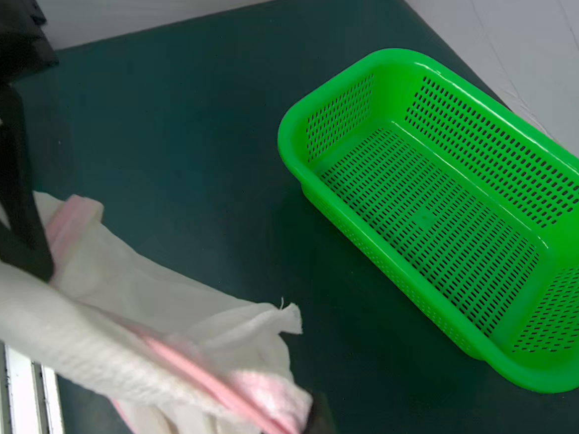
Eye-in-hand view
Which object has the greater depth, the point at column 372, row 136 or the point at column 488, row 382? The point at column 372, row 136, it's more distant.
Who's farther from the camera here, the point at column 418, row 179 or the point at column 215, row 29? I think the point at column 215, row 29.
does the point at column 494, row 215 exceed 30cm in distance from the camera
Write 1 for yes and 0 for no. 1
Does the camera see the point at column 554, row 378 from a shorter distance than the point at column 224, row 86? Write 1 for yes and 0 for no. 1
